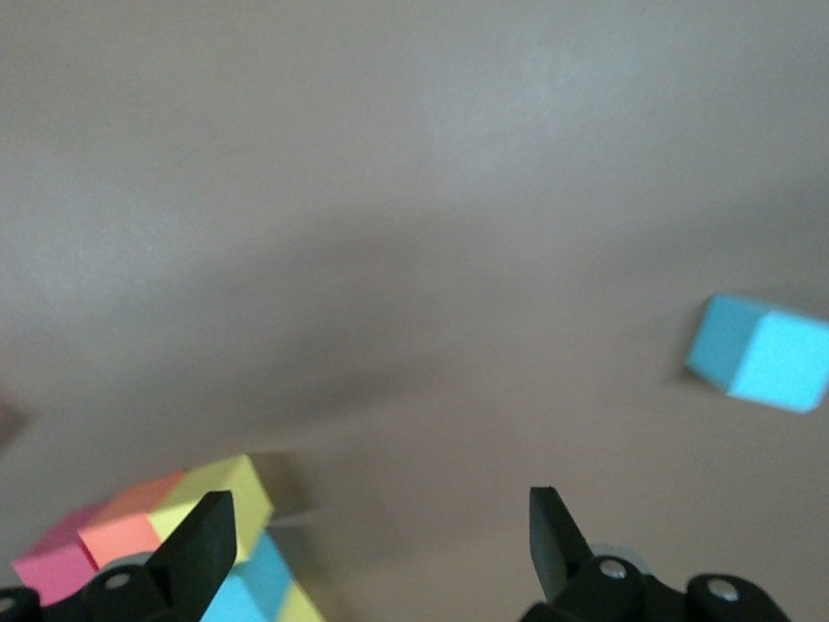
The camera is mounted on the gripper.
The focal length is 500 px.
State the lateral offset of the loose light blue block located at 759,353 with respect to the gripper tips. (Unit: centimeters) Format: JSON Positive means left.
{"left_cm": -23.8}
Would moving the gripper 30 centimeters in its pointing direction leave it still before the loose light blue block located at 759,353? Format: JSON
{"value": false}
